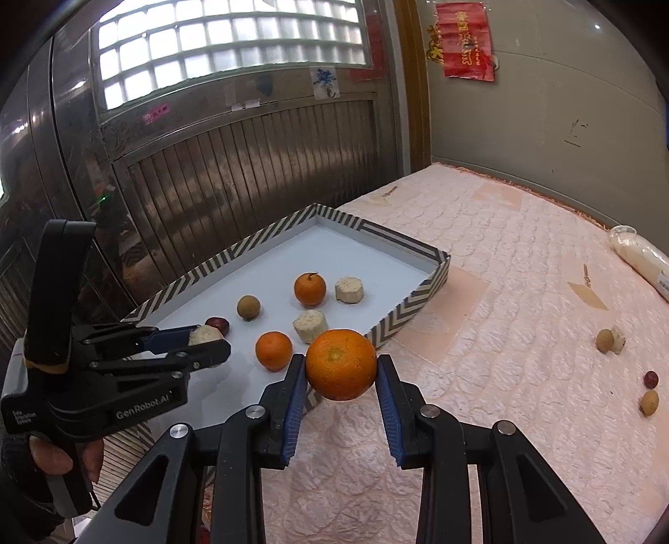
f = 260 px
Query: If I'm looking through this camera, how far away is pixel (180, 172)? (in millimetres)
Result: About 338 mm
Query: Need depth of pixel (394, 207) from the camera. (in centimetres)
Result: About 41.4 cm
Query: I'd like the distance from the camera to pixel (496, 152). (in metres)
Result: About 0.569 m
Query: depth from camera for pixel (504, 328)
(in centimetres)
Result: About 21.0 cm
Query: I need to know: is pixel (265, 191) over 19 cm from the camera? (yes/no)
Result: Yes
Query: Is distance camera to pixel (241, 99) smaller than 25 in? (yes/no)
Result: Yes
